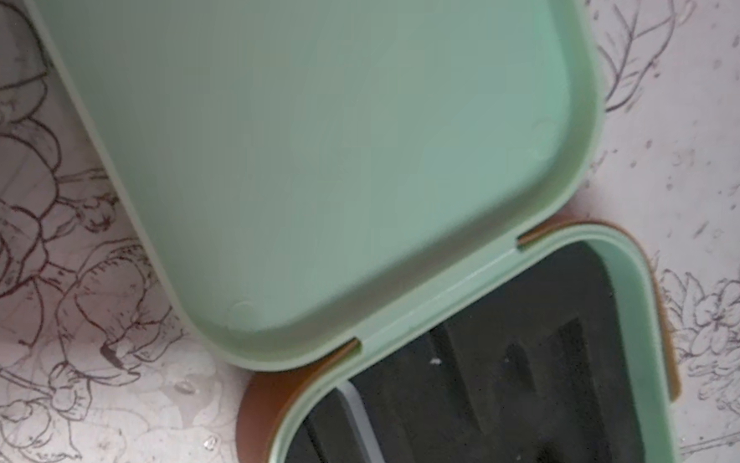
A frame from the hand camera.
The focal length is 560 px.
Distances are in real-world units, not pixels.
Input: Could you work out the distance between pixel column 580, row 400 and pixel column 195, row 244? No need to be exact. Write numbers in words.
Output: Four inches
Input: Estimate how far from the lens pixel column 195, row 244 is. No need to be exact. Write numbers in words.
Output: Five inches
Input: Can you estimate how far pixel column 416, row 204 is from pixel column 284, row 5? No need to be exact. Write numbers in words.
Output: Two inches
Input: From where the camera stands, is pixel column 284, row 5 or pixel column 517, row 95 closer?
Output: Pixel column 284, row 5
